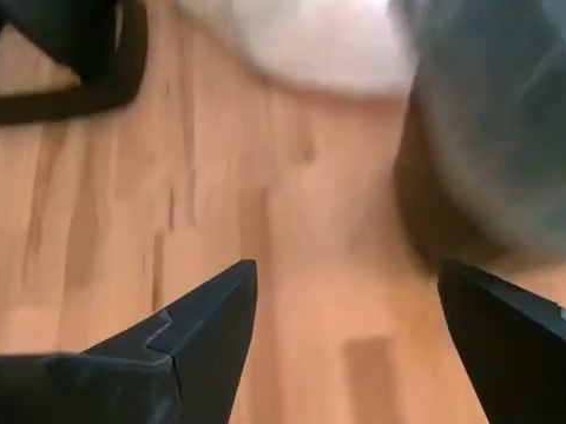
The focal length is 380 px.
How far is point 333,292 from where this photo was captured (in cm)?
35.3

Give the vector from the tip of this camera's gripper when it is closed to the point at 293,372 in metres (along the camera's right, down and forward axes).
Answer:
(-0.011, 0.123, 0.227)

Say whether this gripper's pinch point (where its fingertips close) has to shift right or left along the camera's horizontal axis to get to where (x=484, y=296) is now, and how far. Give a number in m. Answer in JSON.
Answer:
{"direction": "right", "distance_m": 0.024}

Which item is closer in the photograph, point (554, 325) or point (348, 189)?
point (554, 325)

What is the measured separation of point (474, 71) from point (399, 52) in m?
0.236

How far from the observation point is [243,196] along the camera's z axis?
39.6 cm

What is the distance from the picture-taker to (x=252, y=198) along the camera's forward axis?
394 millimetres

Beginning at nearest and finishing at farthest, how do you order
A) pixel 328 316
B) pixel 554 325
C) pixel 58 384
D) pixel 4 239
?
pixel 58 384, pixel 554 325, pixel 328 316, pixel 4 239

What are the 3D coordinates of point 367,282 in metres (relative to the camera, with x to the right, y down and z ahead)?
(0.080, 0.066, 0.352)

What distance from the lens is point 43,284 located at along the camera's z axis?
1.286 feet

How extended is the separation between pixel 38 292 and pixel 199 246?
0.162m

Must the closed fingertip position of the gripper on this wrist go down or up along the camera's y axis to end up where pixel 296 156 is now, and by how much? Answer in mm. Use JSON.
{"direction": "up", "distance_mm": 78}

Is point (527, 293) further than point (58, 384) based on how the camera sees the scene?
Yes

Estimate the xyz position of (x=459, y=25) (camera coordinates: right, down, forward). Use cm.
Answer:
(6.9, -7.4, 14.4)

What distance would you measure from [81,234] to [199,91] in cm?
19.9

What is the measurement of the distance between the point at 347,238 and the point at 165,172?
20.4 centimetres

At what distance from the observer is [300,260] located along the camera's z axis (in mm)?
367

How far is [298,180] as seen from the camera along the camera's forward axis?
39.4cm

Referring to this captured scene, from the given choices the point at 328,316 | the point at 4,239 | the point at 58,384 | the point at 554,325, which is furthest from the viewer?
the point at 4,239

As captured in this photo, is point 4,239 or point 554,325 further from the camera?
point 4,239

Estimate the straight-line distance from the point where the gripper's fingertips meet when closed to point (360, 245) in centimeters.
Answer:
26.3

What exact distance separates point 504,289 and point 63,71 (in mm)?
540

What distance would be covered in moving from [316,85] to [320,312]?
0.248 metres

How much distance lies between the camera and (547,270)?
0.334 meters

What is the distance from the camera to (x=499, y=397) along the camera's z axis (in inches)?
2.94

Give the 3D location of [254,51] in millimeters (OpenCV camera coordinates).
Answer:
(-31, -176, 420)

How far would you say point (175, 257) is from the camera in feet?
1.260
